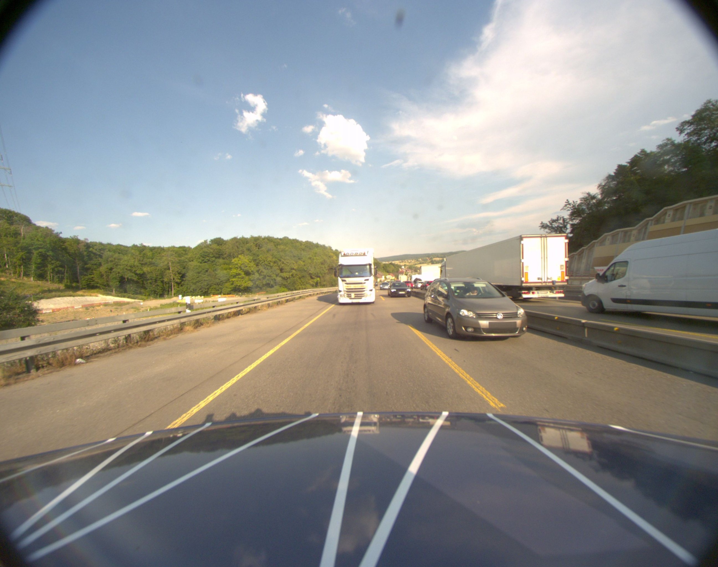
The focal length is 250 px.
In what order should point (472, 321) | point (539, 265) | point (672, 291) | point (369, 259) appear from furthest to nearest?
point (369, 259), point (539, 265), point (672, 291), point (472, 321)

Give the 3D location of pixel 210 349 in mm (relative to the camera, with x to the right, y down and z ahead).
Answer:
(-4038, 1686, 6772)

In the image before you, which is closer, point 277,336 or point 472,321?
point 472,321

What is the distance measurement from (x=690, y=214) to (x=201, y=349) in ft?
218

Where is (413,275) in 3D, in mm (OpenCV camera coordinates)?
(11349, -2202, 53347)

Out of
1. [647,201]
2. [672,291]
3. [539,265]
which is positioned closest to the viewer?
[672,291]

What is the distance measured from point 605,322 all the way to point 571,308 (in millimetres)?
4494

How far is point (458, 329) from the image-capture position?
671cm

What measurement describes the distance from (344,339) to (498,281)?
1381 cm

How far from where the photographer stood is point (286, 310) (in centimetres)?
1574

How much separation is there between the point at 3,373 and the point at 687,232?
224 feet

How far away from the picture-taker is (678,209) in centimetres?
4164

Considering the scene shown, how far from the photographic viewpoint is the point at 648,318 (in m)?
9.20

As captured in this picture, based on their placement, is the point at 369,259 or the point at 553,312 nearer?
the point at 553,312

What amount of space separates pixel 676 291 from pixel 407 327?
7839mm

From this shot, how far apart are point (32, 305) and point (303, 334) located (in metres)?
55.3

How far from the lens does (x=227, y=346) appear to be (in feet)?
23.0

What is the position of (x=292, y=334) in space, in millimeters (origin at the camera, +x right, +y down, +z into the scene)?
(-2239, 1598, 8364)

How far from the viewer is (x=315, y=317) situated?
1203cm

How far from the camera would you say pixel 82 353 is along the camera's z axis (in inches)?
219

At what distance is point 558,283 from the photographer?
14.3 metres

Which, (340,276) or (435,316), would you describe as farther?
(340,276)

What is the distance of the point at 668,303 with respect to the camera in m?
7.59
